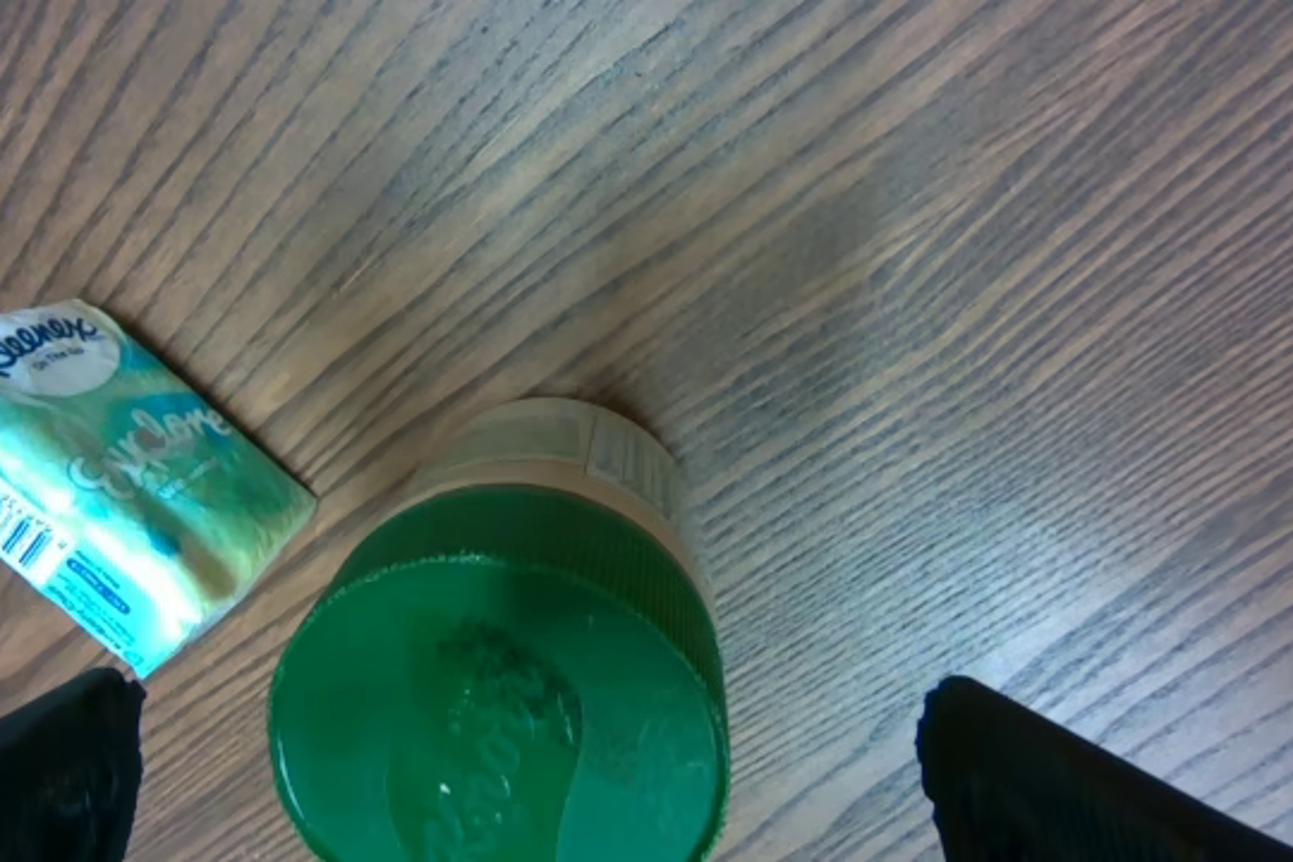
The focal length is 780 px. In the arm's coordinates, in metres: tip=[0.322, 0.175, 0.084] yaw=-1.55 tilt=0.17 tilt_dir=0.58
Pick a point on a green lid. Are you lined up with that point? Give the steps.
Green lid: pixel (489, 705)
Going straight down, the gripper lands at: (553, 688)
Error right in the image: about -0.008 m
Error up in the image: about -0.003 m
Image right, in the arm's axes = (cos(yaw), sin(yaw)) = (cos(-1.55), sin(-1.55)) = (0.021, -1.000)
Image up, in the arm's axes = (-sin(yaw), cos(yaw)) = (1.000, 0.021)
Move = error right * image right + error up * image up = -0.008 * (0.021, -1.000) + (-0.003) * (1.000, 0.021) = (-0.003, 0.008) m
Target = tip + move = (0.322, 0.175) + (-0.003, 0.008) = (0.319, 0.183) m
Distance to move = sqrt((-0.003)^2 + 0.008^2) = 0.009 m
Lined up (within 0.02 m)? 0.009 < 0.02, so yes
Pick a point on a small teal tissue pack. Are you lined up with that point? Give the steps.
Small teal tissue pack: pixel (82, 468)
Going straight down, the gripper lands at: (553, 688)
Error right in the image: about -0.094 m
Error up in the image: about 0.012 m
Image right, in the arm's axes = (cos(yaw), sin(yaw)) = (cos(-1.55), sin(-1.55)) = (0.021, -1.000)
Image up, in the arm's axes = (-sin(yaw), cos(yaw)) = (1.000, 0.021)
Move = error right * image right + error up * image up = -0.094 * (0.021, -1.000) + 0.012 * (1.000, 0.021) = (0.010, 0.094) m
Target = tip + move = (0.322, 0.175) + (0.010, 0.094) = (0.332, 0.269) m
Distance to move = sqrt(0.010^2 + 0.094^2) = 0.095 m
Lined up (within 0.02 m)? 0.095 >= 0.02, so no
